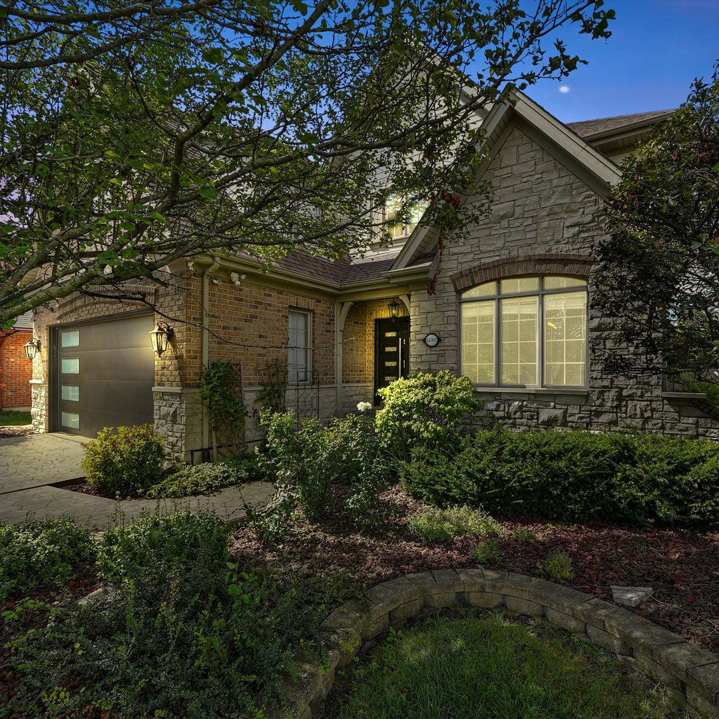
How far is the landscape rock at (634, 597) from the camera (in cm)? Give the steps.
Edges: (611, 589), (653, 591)
Physical size ≈ 32.3 cm
Apparent size = sqrt((653 - 611)^2 + (591 - 589)^2) = 42 px
Focal length ≈ 410 px
Depth = focal length * physical size / apparent size = 410 * 32.3 / 42 = 315.3 cm
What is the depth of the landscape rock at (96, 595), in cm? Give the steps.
Edges: (78, 603), (111, 588)
Physical size ≈ 26.2 cm
Apparent size = sqrt((111 - 78)^2 + (603 - 588)^2) = 36 px
Depth = focal length * physical size / apparent size = 410 * 26.2 / 36 = 298.4 cm
